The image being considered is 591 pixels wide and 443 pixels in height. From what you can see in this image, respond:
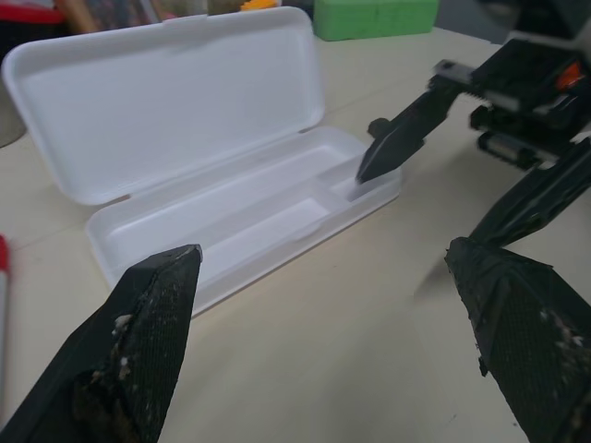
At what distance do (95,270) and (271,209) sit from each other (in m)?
0.113

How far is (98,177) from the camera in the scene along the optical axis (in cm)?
23.1

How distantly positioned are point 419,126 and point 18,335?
244 millimetres

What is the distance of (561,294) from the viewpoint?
0.067 metres

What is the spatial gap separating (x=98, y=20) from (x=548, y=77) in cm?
45.3

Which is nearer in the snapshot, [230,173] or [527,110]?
[527,110]

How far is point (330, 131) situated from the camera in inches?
12.61

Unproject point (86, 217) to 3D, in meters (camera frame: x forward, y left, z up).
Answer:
(0.243, 0.141, 0.004)

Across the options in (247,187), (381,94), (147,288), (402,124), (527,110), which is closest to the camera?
(147,288)

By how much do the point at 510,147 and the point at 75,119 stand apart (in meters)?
0.246

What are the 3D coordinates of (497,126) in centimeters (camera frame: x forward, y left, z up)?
(18.7, -10.4, 5.0)

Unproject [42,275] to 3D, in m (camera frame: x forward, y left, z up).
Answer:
(0.208, 0.147, -0.030)

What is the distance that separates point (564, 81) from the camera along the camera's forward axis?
6.20 inches

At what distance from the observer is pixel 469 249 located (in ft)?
0.297

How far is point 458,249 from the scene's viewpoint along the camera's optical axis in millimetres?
96

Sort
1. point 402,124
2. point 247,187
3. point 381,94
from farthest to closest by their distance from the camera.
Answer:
point 381,94, point 247,187, point 402,124

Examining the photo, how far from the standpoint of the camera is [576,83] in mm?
159

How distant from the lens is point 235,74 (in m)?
0.268

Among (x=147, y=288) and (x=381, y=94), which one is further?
(x=381, y=94)

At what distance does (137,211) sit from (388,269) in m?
0.166

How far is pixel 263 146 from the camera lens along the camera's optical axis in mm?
296

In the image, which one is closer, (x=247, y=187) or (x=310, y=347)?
(x=310, y=347)

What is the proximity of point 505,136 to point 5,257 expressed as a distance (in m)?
0.285
